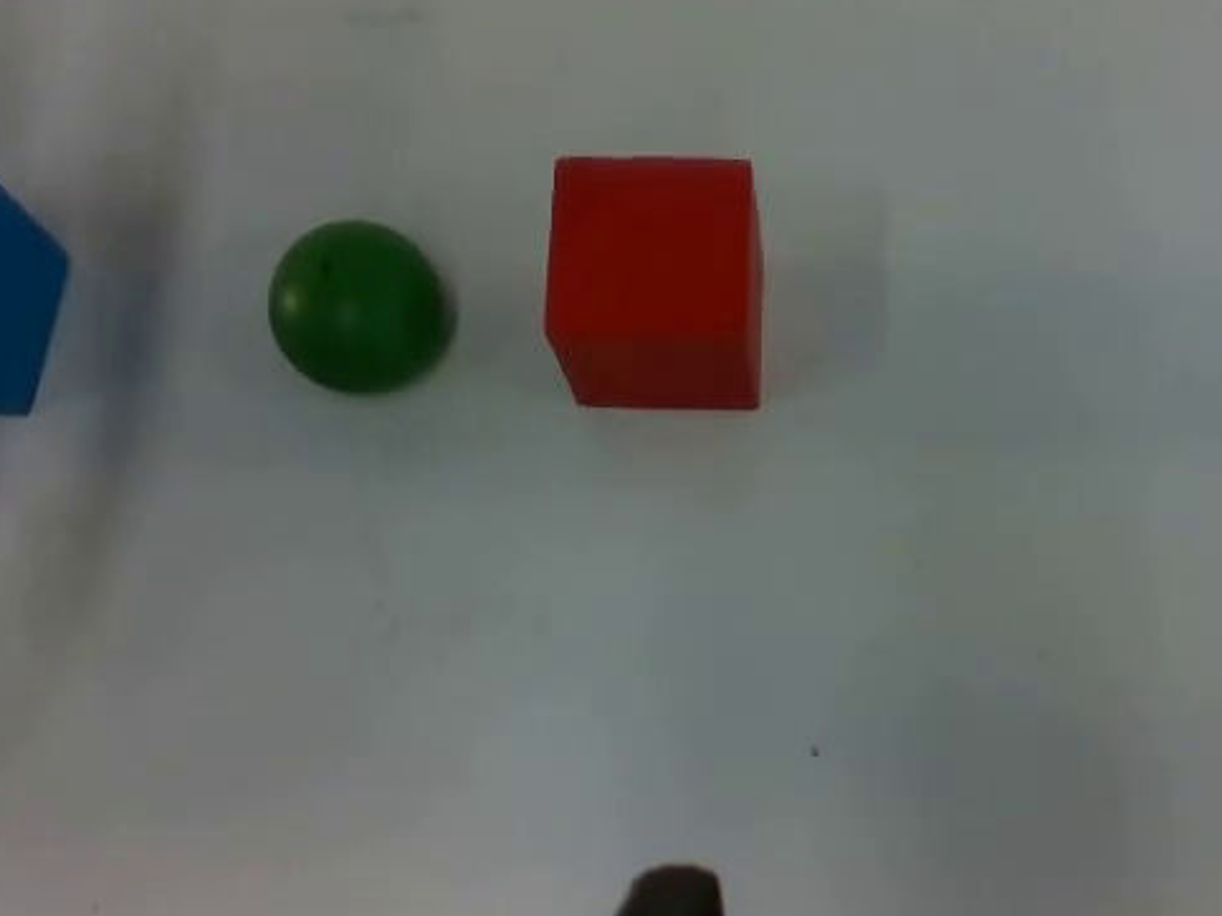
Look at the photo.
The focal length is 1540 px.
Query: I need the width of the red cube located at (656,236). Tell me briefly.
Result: My estimate is 5.0cm.
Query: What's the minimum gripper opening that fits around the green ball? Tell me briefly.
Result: About 4.3cm, judging by the image.
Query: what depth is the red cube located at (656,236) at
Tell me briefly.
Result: About 36.4cm from the camera.
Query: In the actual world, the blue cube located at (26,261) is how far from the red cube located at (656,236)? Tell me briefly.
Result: Around 17.4cm.
